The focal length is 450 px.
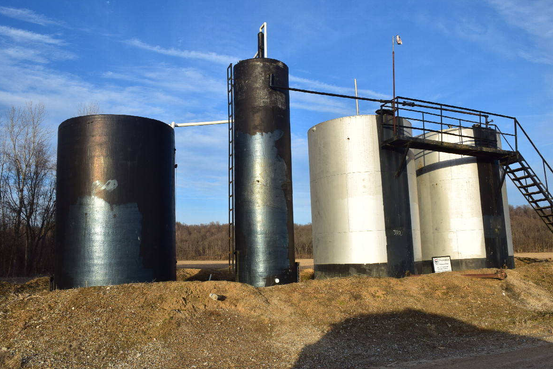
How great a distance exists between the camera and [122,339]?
29.0ft

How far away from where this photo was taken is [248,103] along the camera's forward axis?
1432 centimetres

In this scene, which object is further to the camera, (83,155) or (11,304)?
(83,155)

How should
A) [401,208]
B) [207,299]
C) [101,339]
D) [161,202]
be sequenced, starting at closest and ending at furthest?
[101,339] → [207,299] → [161,202] → [401,208]

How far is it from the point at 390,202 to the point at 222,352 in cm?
928

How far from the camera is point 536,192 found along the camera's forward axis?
19.1m

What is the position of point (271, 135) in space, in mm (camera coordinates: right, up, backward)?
(-164, 1563, -14110)

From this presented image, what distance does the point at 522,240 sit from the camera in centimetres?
5841

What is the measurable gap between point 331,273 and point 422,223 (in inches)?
229

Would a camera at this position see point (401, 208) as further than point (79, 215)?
Yes

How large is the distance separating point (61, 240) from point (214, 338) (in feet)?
18.9

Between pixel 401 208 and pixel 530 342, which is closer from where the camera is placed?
pixel 530 342

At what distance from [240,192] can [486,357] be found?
8172mm

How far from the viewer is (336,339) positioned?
975 cm

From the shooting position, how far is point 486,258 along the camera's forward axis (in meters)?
18.1

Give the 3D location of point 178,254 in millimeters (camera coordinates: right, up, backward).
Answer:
(-15783, -11265, -71920)

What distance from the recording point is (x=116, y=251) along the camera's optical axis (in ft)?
39.2

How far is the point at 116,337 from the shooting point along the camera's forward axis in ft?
29.1

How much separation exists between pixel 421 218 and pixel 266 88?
9.82 metres

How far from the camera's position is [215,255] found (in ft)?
230

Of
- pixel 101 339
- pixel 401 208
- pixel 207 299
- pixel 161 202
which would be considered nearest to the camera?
pixel 101 339

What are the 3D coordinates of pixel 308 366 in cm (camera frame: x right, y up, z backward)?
(59, -333, -817)

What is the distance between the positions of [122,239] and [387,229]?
8836 millimetres
